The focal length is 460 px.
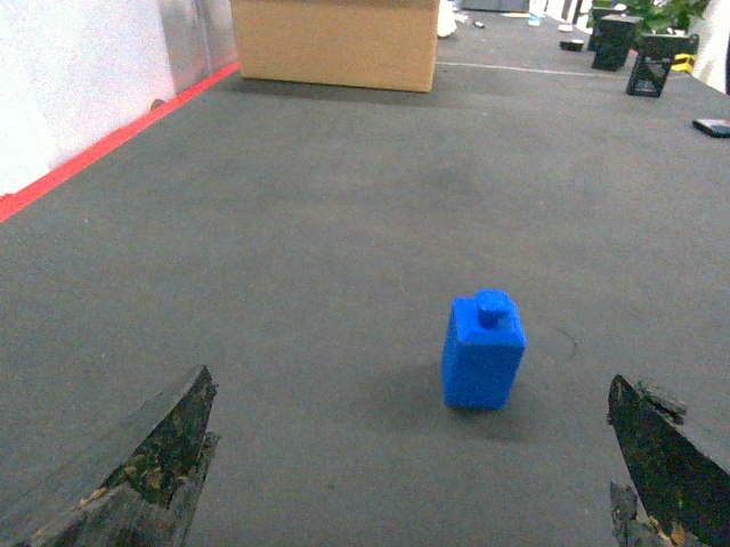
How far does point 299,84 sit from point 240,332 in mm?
836

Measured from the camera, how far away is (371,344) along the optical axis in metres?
0.395

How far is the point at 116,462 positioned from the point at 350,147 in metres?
0.742

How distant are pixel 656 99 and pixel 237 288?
1.151 meters

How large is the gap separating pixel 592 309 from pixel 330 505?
308mm

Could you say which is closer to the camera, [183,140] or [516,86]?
[183,140]

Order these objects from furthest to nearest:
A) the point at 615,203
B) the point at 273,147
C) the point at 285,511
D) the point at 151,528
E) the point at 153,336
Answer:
the point at 273,147 → the point at 615,203 → the point at 153,336 → the point at 285,511 → the point at 151,528

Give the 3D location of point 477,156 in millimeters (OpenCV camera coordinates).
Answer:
(168, -214, 763)

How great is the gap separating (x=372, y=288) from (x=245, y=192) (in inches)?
10.62

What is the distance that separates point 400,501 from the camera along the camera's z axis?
288mm

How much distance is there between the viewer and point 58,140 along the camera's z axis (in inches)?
26.79

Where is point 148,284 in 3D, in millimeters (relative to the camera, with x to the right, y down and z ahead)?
(-221, -1, 449)

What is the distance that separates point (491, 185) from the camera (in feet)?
2.200

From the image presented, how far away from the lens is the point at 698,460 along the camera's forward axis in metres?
0.075

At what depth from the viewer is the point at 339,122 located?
867mm

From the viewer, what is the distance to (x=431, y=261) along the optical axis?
0.500 metres

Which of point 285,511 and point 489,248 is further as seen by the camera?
point 489,248

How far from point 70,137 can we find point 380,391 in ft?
2.167

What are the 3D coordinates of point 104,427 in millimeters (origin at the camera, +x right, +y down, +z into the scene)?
(-188, 99, 318)

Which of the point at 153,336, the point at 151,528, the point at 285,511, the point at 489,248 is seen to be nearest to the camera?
the point at 151,528

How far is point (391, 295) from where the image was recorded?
0.450 meters

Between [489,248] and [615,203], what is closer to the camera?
[489,248]

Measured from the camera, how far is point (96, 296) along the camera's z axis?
16.98 inches
